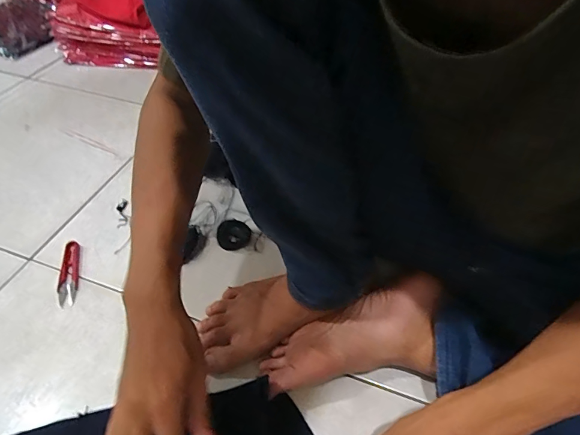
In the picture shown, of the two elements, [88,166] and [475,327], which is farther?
[88,166]

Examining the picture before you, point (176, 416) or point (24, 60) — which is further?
point (24, 60)

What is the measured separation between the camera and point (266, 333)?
0.430 metres

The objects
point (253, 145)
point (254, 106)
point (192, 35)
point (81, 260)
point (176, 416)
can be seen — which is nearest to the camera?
point (192, 35)

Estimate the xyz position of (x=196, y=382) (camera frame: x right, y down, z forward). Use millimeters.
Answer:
(-81, 143, 331)

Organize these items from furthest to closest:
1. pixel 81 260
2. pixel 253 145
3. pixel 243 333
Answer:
pixel 81 260
pixel 243 333
pixel 253 145

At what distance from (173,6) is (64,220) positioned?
473mm

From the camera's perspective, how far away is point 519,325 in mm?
351

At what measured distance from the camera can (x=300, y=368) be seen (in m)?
0.392

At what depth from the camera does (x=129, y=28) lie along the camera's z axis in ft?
2.755

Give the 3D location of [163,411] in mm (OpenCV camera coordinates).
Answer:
(-101, 155, 304)

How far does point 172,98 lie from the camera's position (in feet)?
1.271

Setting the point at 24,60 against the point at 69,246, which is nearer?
the point at 69,246

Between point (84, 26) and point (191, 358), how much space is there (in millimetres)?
829

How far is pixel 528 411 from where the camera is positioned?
29.9 centimetres

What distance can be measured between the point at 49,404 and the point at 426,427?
0.385 m

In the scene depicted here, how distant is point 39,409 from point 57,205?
30.8 cm

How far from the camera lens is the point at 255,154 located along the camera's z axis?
0.914 feet

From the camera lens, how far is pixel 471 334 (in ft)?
1.249

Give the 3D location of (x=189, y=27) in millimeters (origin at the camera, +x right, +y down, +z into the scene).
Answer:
(-57, -107, 214)

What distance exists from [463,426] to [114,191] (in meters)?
0.569

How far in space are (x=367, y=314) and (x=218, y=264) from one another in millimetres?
219

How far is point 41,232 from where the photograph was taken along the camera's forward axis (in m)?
0.558
